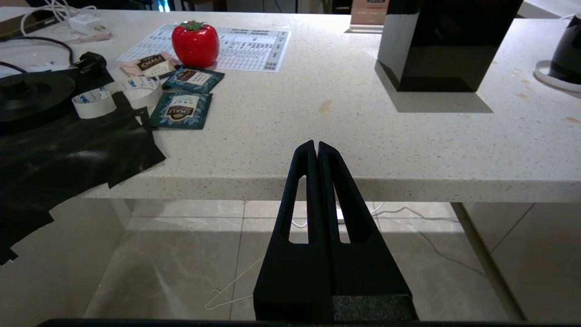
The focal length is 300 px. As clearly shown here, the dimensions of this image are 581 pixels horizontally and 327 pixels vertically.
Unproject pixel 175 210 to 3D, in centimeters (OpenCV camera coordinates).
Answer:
(-54.4, 20.0, 139.1)

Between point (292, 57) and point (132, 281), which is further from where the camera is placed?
point (132, 281)

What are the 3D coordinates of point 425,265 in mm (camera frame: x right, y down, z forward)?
(549, 398, 1206)

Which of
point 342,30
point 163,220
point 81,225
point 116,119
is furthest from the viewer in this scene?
point 163,220

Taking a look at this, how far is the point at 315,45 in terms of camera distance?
2.039ft

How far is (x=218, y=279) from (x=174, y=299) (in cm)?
16.8

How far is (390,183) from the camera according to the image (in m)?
0.338

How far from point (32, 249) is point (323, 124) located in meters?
0.972

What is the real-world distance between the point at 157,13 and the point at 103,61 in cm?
35.6

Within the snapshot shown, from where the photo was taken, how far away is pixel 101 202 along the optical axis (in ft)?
3.803

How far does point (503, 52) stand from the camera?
24.08 inches

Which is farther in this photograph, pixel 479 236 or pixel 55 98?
pixel 479 236

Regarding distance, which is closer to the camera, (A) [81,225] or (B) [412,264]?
(A) [81,225]

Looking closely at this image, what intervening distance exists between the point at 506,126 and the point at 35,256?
3.945 ft

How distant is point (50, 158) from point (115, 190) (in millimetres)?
84

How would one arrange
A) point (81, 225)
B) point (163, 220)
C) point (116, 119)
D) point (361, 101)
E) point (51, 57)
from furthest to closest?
point (163, 220) > point (81, 225) > point (51, 57) > point (361, 101) > point (116, 119)

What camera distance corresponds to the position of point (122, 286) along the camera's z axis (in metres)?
1.128

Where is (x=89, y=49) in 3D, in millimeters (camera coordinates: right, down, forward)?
(-402, -237, 587)

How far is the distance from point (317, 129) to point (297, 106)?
6.2 centimetres

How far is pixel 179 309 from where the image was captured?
42.20 inches

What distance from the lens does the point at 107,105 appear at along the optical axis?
404mm

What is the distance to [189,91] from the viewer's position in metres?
0.449

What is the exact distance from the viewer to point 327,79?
509 mm
